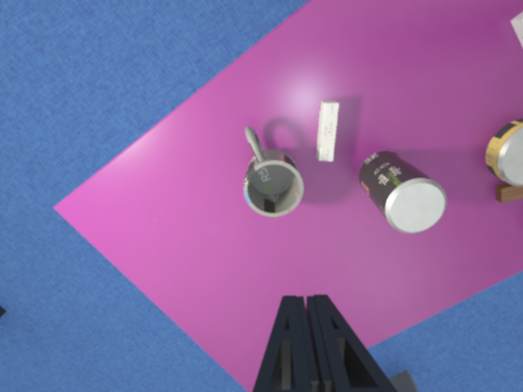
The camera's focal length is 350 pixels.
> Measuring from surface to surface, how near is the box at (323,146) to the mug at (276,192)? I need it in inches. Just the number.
1.1
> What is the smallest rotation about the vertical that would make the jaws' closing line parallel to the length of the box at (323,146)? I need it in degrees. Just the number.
87
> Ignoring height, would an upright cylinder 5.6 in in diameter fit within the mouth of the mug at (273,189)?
nope
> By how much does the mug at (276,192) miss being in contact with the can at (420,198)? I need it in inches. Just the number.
3.3
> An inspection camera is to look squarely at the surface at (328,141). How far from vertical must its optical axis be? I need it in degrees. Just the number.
0
